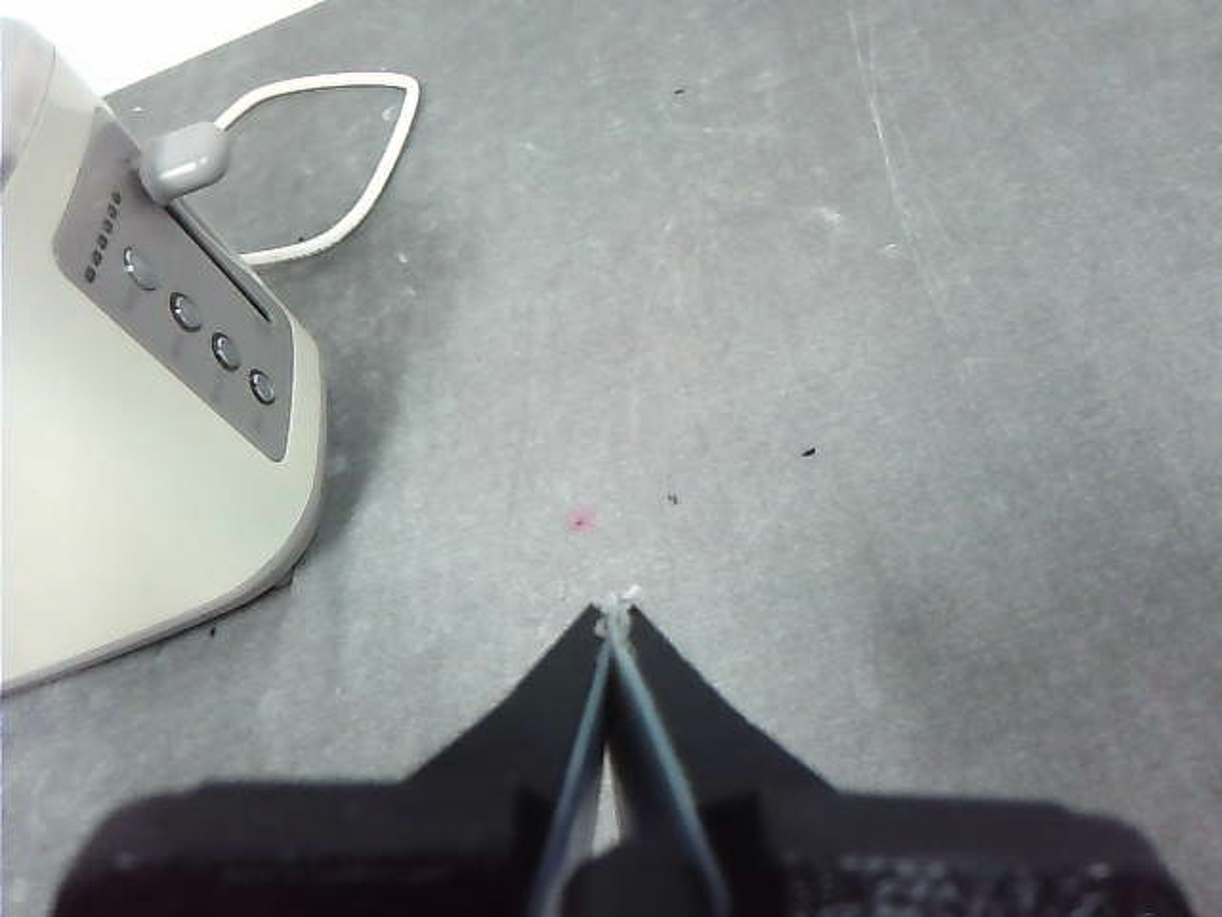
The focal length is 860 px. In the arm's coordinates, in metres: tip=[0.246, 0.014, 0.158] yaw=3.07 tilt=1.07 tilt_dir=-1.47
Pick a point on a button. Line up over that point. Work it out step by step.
Button: at (138, 266)
Going straight down, the gripper lands at: (778, 855)
Error right in the picture: about -0.164 m
Error up in the picture: about 0.155 m
Picture right, in the arm's axes = (cos(yaw), sin(yaw)) = (cos(3.07), sin(3.07)) = (-0.997, 0.072)
Picture up, in the arm's axes = (-sin(yaw), cos(yaw)) = (-0.072, -0.997)
Move = error right * picture right + error up * picture up = -0.164 * (-0.997, 0.072) + 0.155 * (-0.072, -0.997) = (0.152, -0.166) m
New position = tip + move = (0.246, 0.014) + (0.152, -0.166) = (0.398, -0.152) m
Distance to move = sqrt(0.152^2 + (-0.166)^2) = 0.225 m
Lined up before moving (within 0.02 m)? 0.225 >= 0.02, so no
